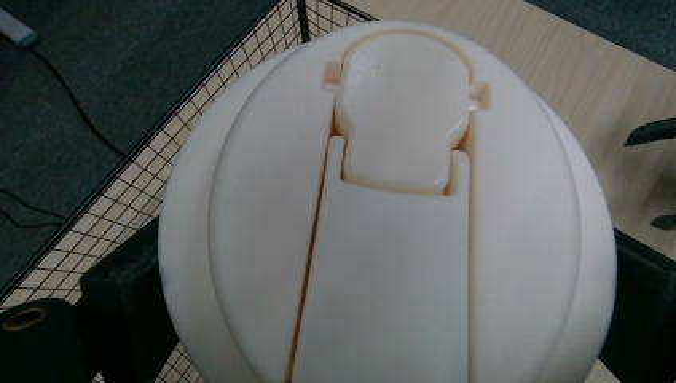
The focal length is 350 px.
Query: Depth to point (142,125), please.
(A) 1.75 m
(B) 1.07 m
Result: B
Query: Depth to point (195,217), please.
(A) 0.07 m
(B) 0.03 m
(C) 0.28 m
(D) 0.14 m
Result: A
Query: Depth to point (635,232), please.
(A) 0.65 m
(B) 0.34 m
Result: B
Query: Depth to point (654,42), please.
(A) 1.11 m
(B) 0.60 m
Result: A
Query: Depth to point (377,86), please.
(A) 0.04 m
(B) 0.23 m
(C) 0.12 m
(D) 0.07 m
Result: D
Query: Depth to point (222,71), please.
(A) 0.22 m
(B) 0.41 m
Result: B
Query: Say whether point (416,153) is located less than 0.03 m from the camera that shot this.
(A) Yes
(B) No
Result: B
